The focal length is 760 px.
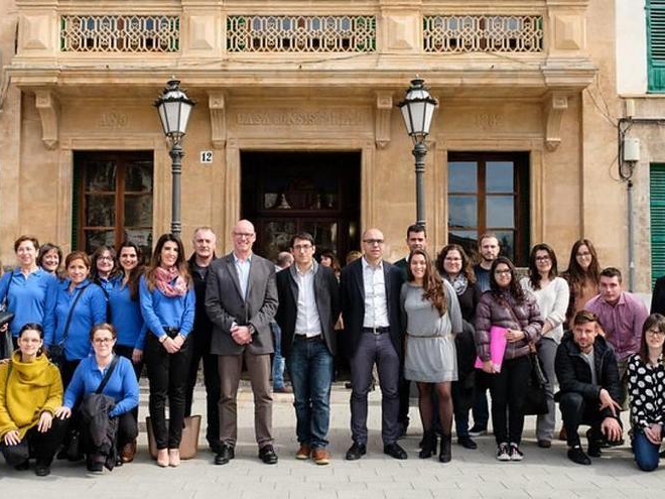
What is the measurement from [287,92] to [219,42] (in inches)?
52.0

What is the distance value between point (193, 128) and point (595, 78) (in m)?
6.50

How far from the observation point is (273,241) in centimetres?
1336

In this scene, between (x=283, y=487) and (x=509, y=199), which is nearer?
(x=283, y=487)

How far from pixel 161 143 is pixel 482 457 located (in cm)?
751

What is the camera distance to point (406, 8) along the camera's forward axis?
1187 centimetres

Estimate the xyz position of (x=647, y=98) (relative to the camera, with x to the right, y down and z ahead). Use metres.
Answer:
(5.04, -2.42, 12.33)

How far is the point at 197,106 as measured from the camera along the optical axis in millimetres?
12067

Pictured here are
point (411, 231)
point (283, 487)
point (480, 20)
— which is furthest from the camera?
point (480, 20)

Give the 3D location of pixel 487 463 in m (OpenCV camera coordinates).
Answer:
(1.37, 1.89, 6.79)

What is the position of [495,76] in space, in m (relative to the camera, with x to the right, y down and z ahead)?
(2.45, -2.61, 11.55)

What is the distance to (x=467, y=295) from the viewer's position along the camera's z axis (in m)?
7.33

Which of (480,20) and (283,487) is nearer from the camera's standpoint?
(283,487)

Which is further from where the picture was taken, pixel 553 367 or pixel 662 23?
pixel 662 23

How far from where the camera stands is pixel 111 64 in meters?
11.6

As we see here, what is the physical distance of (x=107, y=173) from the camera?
1255 cm

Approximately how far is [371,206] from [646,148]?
4.49 meters

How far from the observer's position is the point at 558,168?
12.3 m

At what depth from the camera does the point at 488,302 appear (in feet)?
23.0

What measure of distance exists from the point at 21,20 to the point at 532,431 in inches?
376

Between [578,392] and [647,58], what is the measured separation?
7607 mm

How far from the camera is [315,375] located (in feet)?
22.3

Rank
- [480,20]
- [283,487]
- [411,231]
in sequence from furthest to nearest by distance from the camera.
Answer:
[480,20]
[411,231]
[283,487]
